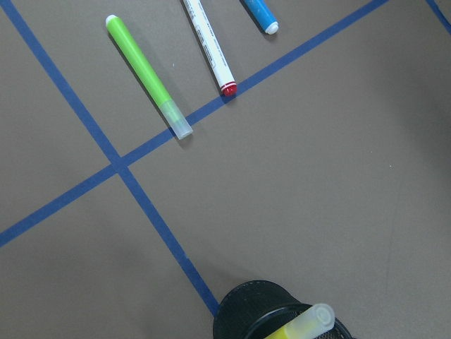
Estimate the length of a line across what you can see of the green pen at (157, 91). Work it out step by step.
Actual size ~ 13.3 cm
Endpoints: (108, 15), (186, 135)
Apparent size = sqrt((186 - 108)**2 + (135 - 15)**2) = 143 px
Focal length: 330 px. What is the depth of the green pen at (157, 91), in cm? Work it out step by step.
Distance from the camera = focal length * actual size / apparent size = 330 * 13.3 / 143 = 30.7 cm
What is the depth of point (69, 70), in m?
0.30
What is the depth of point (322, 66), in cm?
34.4
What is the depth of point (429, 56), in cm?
36.6
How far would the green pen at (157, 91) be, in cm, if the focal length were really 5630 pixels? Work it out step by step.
Distance from the camera = focal length * actual size / apparent size = 5630 * 13.3 / 143 = 523.6 cm
